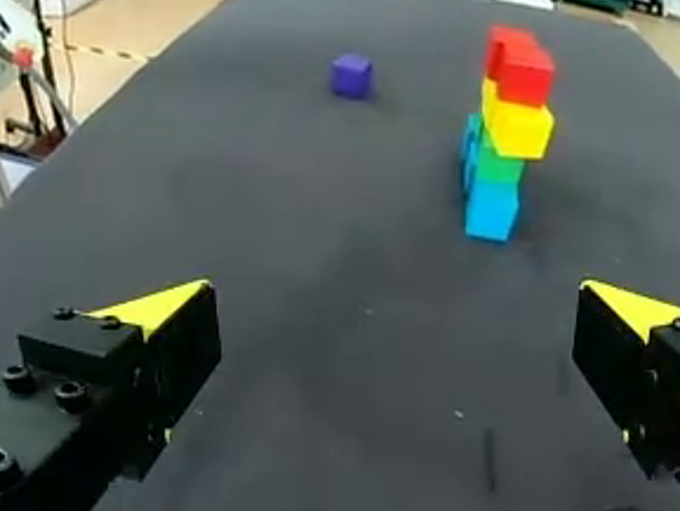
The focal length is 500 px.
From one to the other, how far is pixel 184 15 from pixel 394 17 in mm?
2397

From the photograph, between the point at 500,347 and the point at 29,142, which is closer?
the point at 500,347

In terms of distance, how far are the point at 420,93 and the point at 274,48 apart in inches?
7.14

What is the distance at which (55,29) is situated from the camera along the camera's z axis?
7.651 ft

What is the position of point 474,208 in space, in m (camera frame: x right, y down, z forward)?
(0.088, -0.030, 0.321)

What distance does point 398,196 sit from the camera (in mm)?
360

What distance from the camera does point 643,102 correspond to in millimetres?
497

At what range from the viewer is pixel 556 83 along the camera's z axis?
515mm

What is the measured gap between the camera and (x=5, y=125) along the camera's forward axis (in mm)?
1648

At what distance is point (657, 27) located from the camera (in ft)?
10.509

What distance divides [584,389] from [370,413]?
0.380ft

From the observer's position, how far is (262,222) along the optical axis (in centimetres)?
33.1

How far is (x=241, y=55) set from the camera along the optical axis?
1.673 ft

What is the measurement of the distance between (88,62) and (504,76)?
7.881 feet

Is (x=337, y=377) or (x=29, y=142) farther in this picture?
(x=29, y=142)

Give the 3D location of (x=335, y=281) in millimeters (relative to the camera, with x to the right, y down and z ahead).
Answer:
(-3, 16, 300)

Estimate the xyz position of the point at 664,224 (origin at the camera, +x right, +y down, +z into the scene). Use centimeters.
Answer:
(25.7, -1.0, 34.1)

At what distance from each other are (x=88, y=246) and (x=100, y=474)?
0.267m

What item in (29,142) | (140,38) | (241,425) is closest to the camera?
(241,425)

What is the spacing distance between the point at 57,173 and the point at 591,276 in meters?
0.398

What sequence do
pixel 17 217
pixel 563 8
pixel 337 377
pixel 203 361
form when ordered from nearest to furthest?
pixel 203 361, pixel 337 377, pixel 17 217, pixel 563 8

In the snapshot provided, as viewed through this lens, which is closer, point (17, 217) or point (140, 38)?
point (17, 217)

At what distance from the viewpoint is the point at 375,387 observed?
9.86 inches
